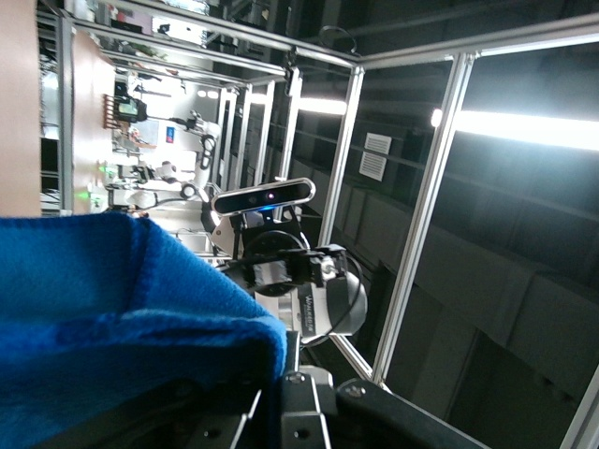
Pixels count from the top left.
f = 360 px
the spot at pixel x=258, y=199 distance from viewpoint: 355 mm
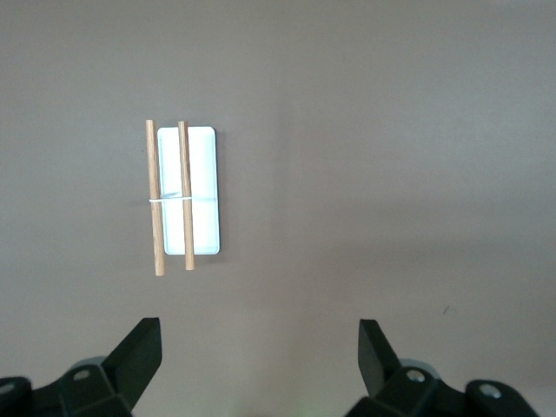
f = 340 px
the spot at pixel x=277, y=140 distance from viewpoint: 629 mm
